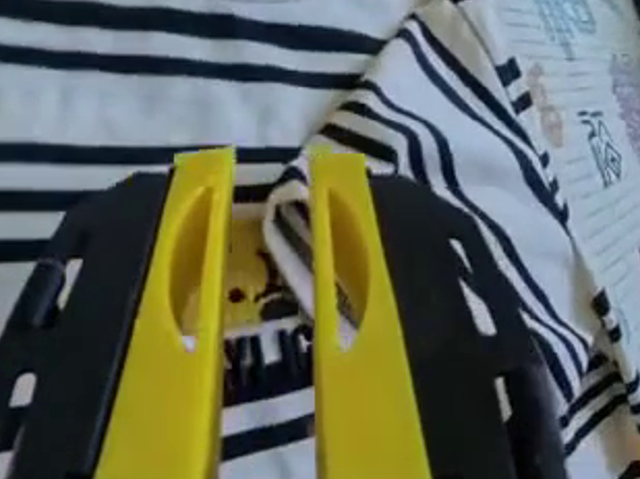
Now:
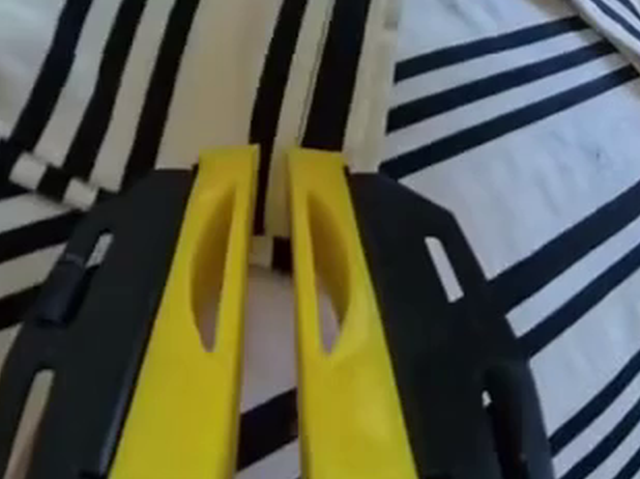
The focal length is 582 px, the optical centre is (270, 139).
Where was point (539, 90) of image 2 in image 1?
out of view
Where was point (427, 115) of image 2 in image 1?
out of view
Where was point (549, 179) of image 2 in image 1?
out of view
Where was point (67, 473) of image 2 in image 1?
on the gripper
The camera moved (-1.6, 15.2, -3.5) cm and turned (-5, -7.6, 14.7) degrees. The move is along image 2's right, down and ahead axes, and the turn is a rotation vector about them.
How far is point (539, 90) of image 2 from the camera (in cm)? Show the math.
In image 1: out of view, so can't triangulate
Estimated depth ≈ 23.0 cm
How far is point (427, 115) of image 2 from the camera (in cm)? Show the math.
In image 1: out of view, so can't triangulate
Estimated depth ≈ 20.5 cm
